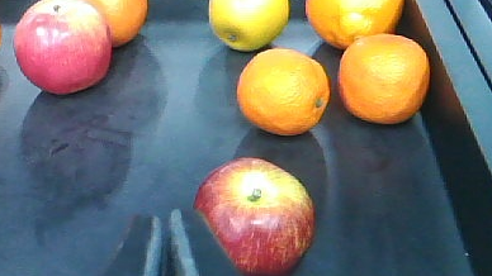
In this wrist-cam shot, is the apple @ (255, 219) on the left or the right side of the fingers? right
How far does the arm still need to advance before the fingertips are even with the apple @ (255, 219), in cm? 20.4 cm
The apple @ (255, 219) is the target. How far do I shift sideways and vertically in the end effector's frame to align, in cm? right 5.5 cm / down 12.2 cm
